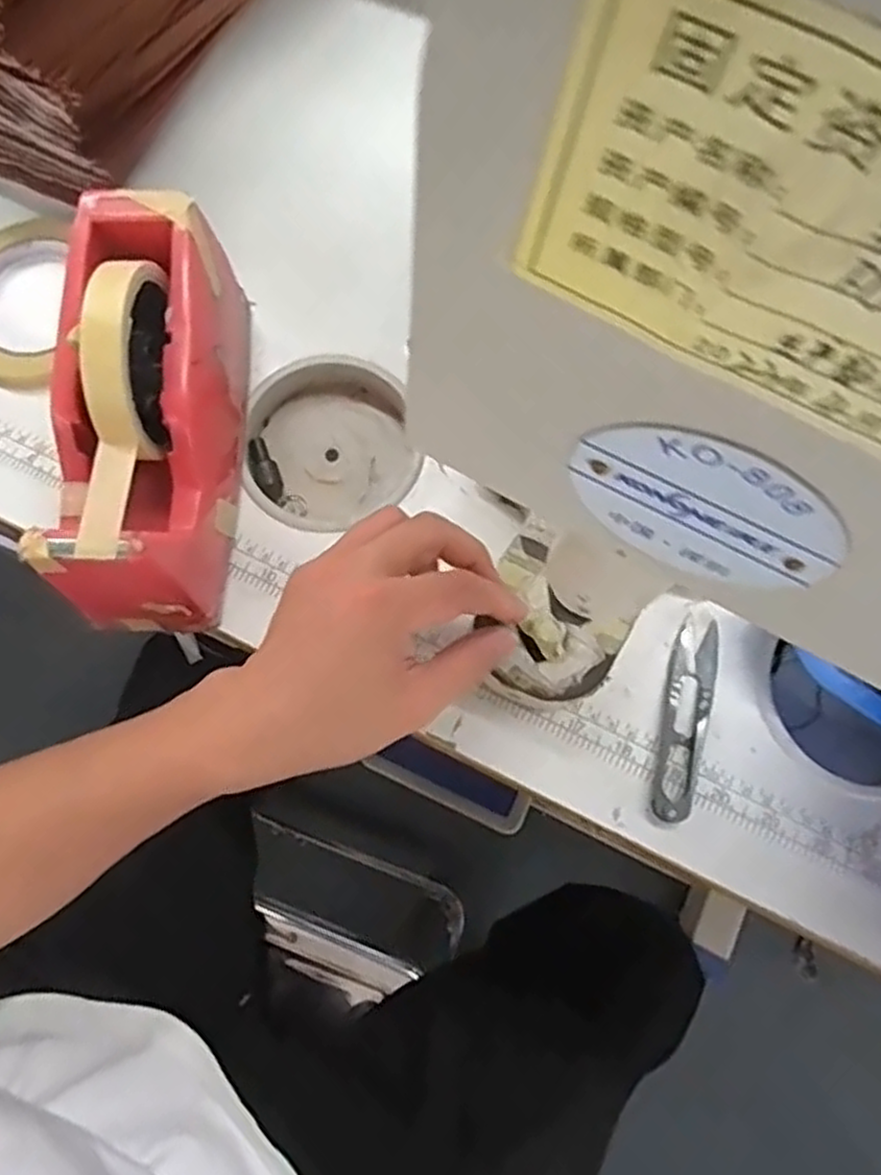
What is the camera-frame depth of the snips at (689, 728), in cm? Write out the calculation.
Edge pixels: (702, 606), (667, 825)
Real size across the view ≈ 11.4 cm
Size in the image = √((702 - 667)² + (825 - 606)²) = 222 px
Focal length ≈ 770 px
Depth = focal length × real size / size in the image = 770 × 11.4 / 222 = 39.5 cm
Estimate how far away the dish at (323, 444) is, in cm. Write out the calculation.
Edge pixels: (246, 458), (423, 458)
Real size across the view ≈ 10.6 cm
Size in the image = 423 - 246 = 177 px
Depth = focal length × real size / size in the image = 770 × 10.6 / 177 = 46.1 cm
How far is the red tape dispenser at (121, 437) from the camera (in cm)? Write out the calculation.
Edge pixels: (182, 194), (113, 628)
Real size across the view ≈ 21.8 cm
Size in the image = √((182 - 113)² + (628 - 194)²) = 439 px
Depth = focal length × real size / size in the image = 770 × 21.8 / 439 = 38.2 cm
